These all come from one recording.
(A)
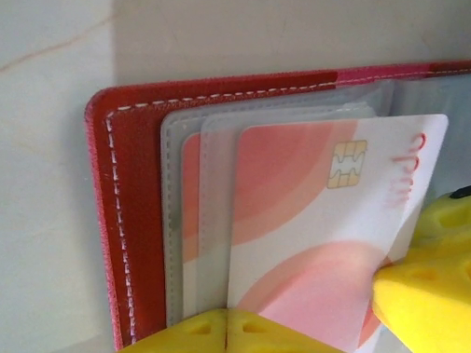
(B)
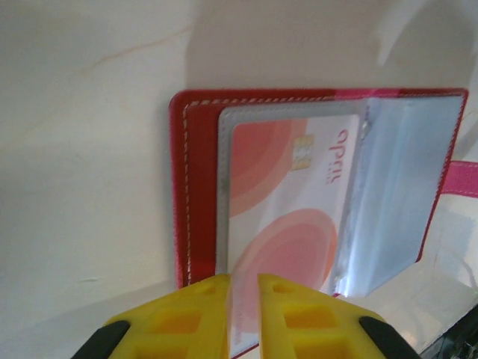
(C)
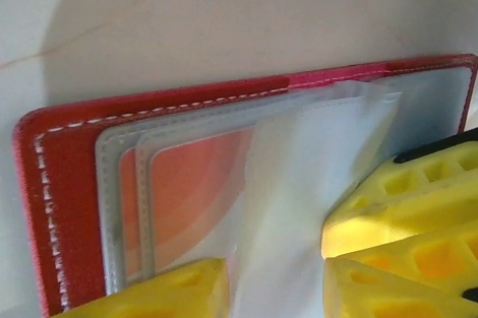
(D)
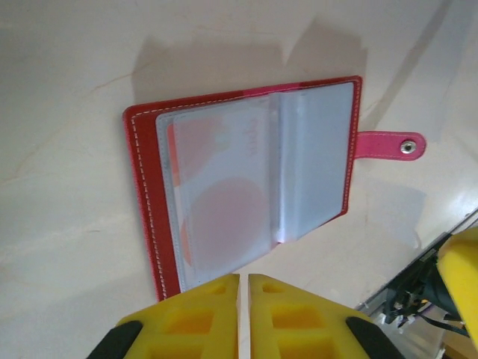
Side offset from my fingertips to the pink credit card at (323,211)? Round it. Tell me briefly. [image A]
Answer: Roughly 2 centimeters right for the pink credit card at (323,211).
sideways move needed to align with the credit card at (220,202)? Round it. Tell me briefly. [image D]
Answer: I'd say 1 centimeter left.
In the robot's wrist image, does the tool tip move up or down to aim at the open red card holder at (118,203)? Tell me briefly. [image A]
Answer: Up in the wrist-cam view.
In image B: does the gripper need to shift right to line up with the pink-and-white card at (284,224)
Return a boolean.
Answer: True
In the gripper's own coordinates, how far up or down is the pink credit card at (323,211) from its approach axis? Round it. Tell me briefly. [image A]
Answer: I'd say 3 centimeters up.
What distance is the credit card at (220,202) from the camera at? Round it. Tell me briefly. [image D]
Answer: Roughly 15 centimeters.
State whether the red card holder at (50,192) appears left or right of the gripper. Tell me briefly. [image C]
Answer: I'd say left.
